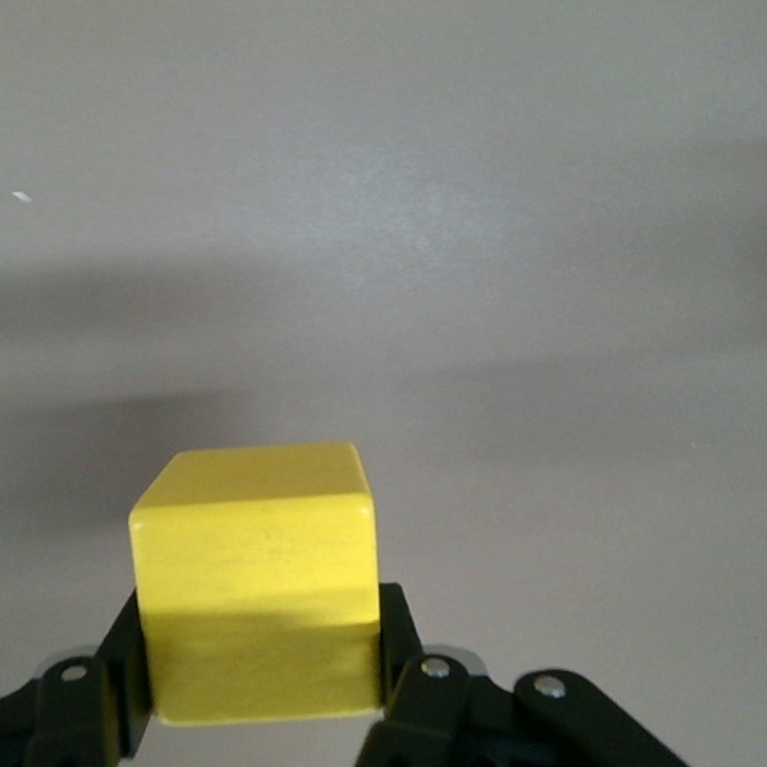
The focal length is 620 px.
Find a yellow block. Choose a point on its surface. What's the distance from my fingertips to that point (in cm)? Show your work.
Where the fingertips would meet: pixel (269, 611), depth ~ 16.4 cm
Yellow block: pixel (254, 550), depth ~ 12.5 cm
Forward = object depth - fingertip depth = 12.5 - 16.4 = -3.9 cm
Right of the fingertips ~ -0.1 cm
Down from the fingertips ~ -2.6 cm
Straight-line distance = sqrt(forward**2 + right**2 + down**2) = sqrt((-3.9)**2 + (-0.1)**2 + (-2.6)**2) = 4.7 cm
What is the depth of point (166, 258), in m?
0.283
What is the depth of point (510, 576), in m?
0.333
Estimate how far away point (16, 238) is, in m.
0.275
